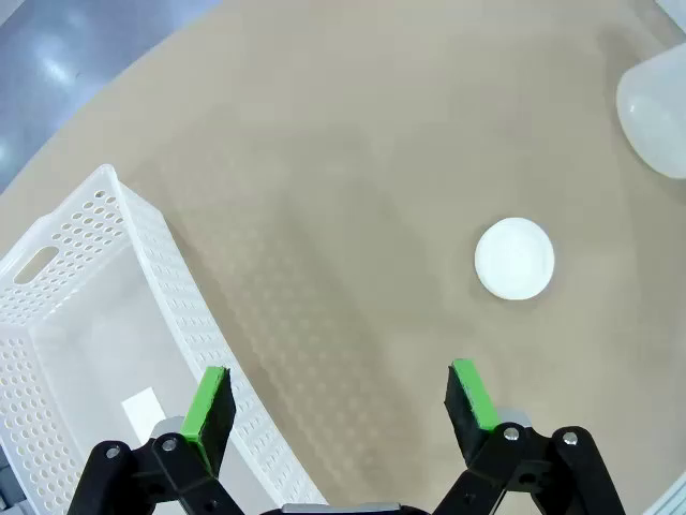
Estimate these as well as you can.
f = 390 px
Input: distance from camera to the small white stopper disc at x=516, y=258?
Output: Maybe 0.238 m.
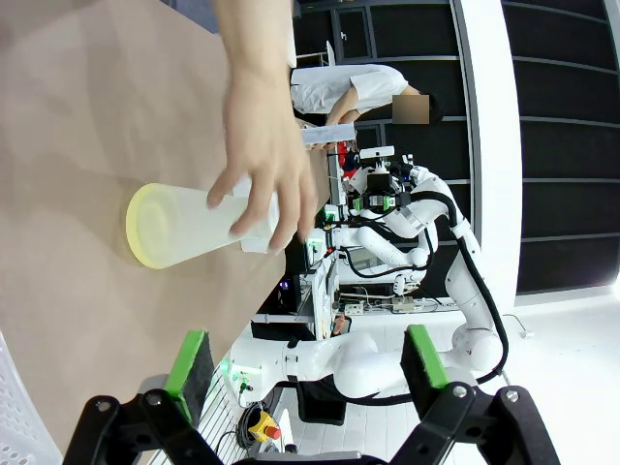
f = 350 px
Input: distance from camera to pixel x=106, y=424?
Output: Maybe 0.086 m.
